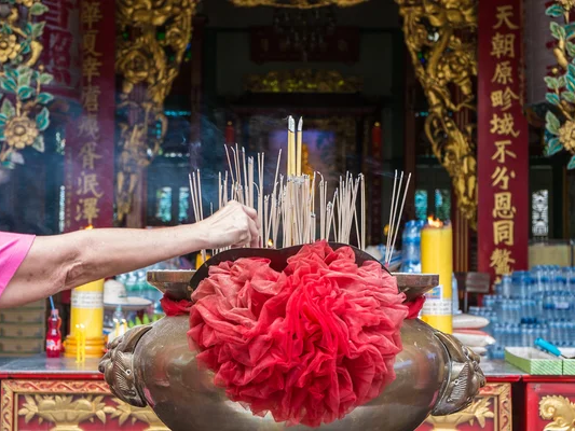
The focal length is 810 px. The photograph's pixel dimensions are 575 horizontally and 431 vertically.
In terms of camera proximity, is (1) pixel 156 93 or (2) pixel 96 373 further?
(1) pixel 156 93

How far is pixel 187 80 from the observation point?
6.66m

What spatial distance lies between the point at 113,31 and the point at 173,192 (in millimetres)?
3058

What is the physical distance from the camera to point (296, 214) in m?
1.10

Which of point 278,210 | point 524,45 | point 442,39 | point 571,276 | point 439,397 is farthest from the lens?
point 442,39

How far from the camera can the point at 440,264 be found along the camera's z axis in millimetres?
2024

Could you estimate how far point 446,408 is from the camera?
1.04 m

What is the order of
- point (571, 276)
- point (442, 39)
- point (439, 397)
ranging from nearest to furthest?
point (439, 397) → point (571, 276) → point (442, 39)

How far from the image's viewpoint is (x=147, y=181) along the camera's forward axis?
626cm

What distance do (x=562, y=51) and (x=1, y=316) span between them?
2942 millimetres

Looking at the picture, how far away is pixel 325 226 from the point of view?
117cm

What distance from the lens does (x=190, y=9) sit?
4.36 meters

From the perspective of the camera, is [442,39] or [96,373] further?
[442,39]

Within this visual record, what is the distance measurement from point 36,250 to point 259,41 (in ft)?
19.7

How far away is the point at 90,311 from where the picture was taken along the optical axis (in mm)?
2314

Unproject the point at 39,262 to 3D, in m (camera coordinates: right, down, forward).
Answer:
(-0.26, 0.05, 0.86)

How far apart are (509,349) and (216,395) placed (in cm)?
163

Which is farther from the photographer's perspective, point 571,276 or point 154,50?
point 154,50

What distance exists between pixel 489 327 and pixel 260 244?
1.68 meters

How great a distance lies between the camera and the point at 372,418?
818 mm

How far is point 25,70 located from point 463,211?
2.26 m

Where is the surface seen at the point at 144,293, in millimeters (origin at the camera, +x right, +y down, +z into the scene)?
(-540, 294, 3062)

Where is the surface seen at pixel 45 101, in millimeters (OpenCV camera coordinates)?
(-1013, -477, 3412)
